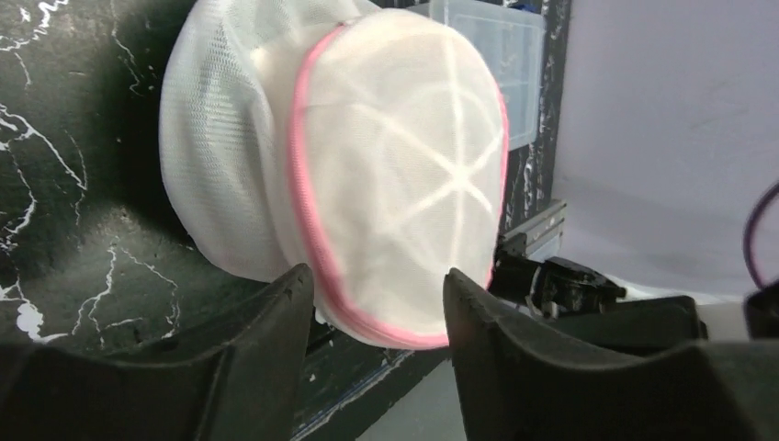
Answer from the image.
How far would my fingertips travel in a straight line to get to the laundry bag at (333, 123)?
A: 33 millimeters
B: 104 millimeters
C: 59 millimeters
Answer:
C
